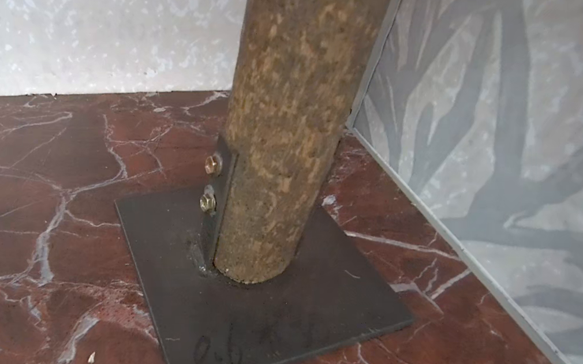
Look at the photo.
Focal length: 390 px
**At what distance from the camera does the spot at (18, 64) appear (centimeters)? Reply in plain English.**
The spot at (18, 64) has a depth from the camera of 35.8 cm.

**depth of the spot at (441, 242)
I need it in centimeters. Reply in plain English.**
The spot at (441, 242) lies at roughly 31.3 cm from the camera.

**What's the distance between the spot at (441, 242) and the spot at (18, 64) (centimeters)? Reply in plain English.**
As the crow flies, the spot at (441, 242) to the spot at (18, 64) is 40.9 cm.

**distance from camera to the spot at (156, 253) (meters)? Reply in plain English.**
The distance between the lens and the spot at (156, 253) is 0.228 m.

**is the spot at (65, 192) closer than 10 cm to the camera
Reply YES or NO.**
NO

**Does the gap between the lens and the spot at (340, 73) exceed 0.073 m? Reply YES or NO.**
YES

